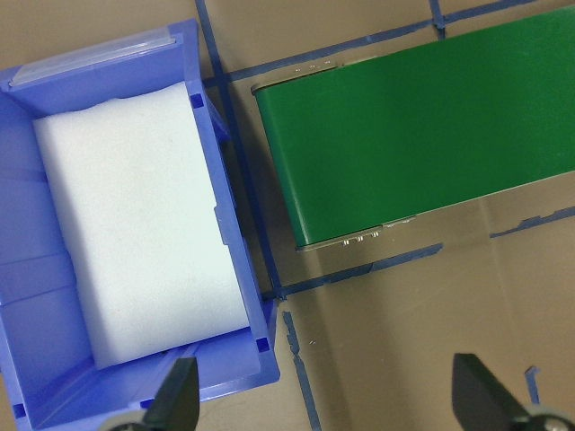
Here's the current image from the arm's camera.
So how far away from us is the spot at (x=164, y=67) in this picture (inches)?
16 inches
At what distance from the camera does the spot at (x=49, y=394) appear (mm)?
347 millimetres
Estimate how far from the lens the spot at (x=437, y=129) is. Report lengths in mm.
379 millimetres
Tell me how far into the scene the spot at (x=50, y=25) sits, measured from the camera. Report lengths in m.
0.45 metres
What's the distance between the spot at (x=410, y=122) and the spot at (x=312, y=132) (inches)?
4 inches
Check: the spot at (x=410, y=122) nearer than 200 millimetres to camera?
no
